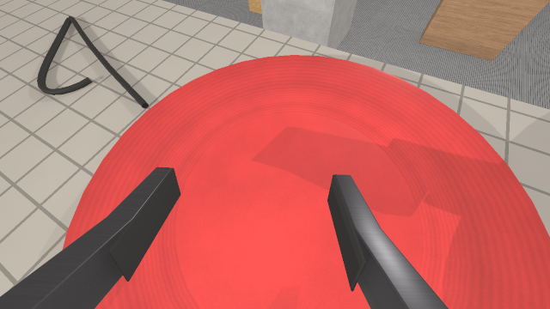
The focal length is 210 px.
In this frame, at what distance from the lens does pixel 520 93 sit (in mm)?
1330

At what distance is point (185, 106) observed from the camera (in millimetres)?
151

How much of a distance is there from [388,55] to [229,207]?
1.86 metres

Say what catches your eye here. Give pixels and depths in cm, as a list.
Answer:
- plate (277, 184): 12.8 cm

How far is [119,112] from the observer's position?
0.17 meters

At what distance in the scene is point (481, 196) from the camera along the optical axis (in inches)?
4.36

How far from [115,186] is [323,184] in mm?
122

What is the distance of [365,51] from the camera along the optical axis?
1606mm

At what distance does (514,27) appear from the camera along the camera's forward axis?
130.5 centimetres

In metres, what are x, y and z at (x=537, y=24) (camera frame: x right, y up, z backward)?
(2.095, 1.039, -1.676)

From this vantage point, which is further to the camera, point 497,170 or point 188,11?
point 188,11

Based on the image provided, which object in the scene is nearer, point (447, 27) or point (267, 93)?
point (267, 93)

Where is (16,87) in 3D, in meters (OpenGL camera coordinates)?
(-0.233, 0.061, -0.190)

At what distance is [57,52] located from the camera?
213 mm

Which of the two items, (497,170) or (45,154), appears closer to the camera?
(497,170)

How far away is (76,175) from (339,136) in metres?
0.18

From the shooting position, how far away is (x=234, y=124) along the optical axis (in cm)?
15.1
